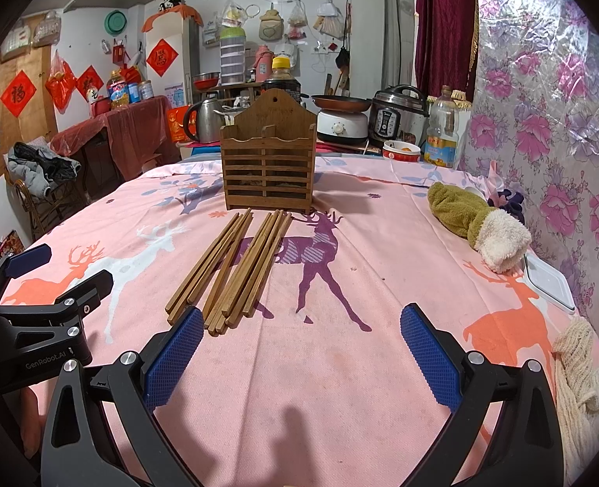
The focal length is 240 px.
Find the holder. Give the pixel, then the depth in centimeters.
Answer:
(268, 165), 34.5 centimeters

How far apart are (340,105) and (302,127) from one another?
0.557 metres

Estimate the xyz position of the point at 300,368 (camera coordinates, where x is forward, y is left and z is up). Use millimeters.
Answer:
(159, 0, -91)

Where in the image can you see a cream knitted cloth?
[580,375]

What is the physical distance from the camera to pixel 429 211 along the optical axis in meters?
0.384

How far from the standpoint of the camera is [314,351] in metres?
0.172

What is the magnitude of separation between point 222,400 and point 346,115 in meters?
0.937

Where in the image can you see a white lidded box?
[549,282]

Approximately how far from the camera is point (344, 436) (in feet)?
0.374

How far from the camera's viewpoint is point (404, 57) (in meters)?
1.556

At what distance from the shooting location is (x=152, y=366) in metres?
0.064

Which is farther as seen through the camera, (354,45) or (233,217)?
(354,45)

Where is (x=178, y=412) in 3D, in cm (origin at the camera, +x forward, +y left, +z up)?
(12.0, 8.4, -11.6)

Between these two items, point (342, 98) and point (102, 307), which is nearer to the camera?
point (102, 307)

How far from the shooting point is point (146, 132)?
153.5 centimetres

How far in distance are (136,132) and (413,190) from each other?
76.17 inches

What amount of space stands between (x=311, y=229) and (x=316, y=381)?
0.214 m

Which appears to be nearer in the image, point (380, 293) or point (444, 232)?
point (380, 293)

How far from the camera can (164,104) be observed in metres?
1.673

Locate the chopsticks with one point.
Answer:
[247,266]

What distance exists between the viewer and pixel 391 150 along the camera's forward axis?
62.0 cm
